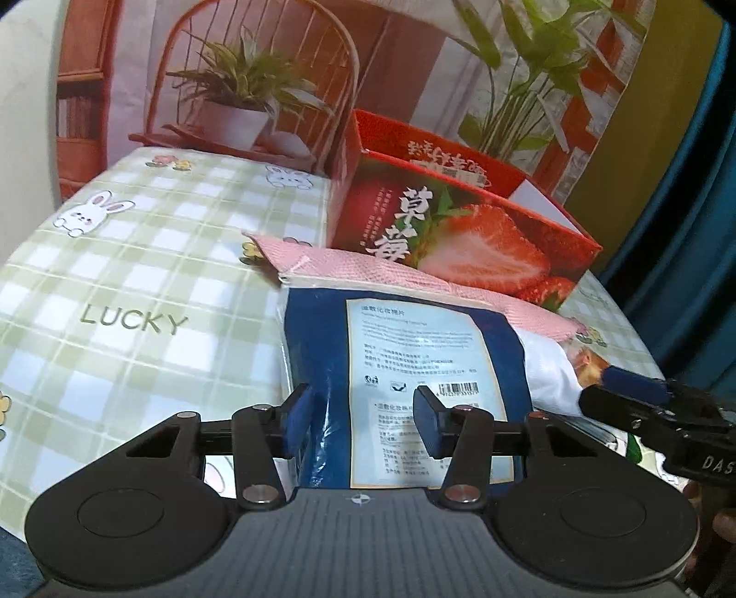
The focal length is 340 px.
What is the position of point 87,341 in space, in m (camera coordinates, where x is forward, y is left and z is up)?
(0.196, 0.206, -0.027)

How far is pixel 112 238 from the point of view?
28.3 cm

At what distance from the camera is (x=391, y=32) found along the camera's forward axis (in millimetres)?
484

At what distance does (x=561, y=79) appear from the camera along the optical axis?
0.489 meters

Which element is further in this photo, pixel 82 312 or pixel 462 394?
pixel 82 312

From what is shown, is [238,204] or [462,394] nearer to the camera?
[462,394]

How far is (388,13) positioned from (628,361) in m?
0.741

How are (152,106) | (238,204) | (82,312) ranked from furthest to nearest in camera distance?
1. (152,106)
2. (238,204)
3. (82,312)

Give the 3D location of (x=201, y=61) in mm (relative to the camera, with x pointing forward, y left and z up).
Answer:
(485, 309, 475)

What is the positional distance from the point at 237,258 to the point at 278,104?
0.417 metres

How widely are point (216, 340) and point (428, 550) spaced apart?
0.231 metres

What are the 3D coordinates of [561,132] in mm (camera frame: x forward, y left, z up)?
(564, -432, 369)

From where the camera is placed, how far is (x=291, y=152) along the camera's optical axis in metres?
0.624

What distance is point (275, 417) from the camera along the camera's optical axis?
9.6 cm

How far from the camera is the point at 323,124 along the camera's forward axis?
0.591 metres

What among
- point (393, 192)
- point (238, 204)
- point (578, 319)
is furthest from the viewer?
point (578, 319)

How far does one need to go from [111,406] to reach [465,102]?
2.343 feet

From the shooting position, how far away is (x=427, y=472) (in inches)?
5.10

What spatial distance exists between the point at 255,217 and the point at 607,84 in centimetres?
76.0

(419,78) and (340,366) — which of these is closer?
(340,366)

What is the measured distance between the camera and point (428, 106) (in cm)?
58.0

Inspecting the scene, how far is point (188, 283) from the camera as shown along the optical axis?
0.274 metres

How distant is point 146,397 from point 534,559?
0.740 ft
